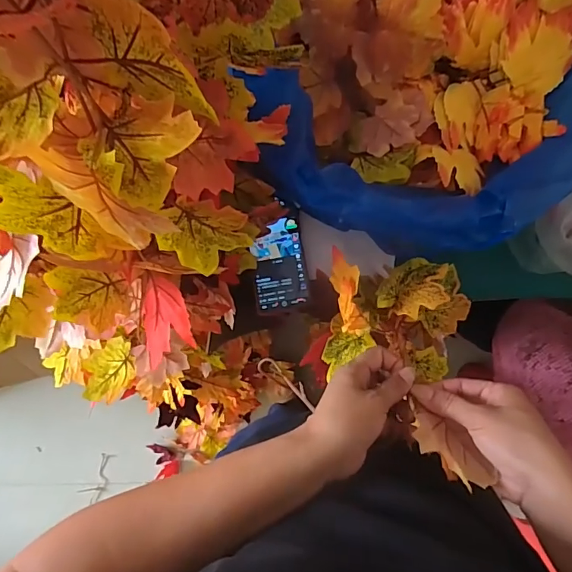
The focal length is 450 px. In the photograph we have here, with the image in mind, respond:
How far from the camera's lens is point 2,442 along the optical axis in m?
1.51

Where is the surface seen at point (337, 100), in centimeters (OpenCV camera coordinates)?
(6.2, -22.0, 52.7)

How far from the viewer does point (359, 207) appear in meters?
0.44

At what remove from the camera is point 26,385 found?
58.45 inches

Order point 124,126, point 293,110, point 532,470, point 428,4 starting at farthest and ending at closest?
point 428,4, point 293,110, point 532,470, point 124,126

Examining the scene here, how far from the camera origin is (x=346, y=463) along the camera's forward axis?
34.4 cm

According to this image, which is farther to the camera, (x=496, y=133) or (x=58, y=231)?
(x=496, y=133)

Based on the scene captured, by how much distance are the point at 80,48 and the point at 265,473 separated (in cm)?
30.4

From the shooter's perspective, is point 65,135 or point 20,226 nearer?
point 20,226

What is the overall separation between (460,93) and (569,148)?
0.14 m

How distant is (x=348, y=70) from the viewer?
527 millimetres

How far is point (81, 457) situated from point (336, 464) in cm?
139.2

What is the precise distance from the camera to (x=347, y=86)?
0.54 meters

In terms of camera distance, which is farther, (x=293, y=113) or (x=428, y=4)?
(x=428, y=4)

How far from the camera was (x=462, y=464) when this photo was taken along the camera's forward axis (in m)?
0.37

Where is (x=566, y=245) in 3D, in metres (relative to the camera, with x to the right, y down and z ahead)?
(0.337, -0.049, 0.531)

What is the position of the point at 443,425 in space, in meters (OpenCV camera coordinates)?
(0.138, 0.122, 0.388)

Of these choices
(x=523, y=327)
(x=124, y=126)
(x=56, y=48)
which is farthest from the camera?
(x=523, y=327)

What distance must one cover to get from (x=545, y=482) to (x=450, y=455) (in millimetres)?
67

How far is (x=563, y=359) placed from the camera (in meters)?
0.79

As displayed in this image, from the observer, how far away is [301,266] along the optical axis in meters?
0.63

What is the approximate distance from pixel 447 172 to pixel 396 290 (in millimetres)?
145

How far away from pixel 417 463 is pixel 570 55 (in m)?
0.49
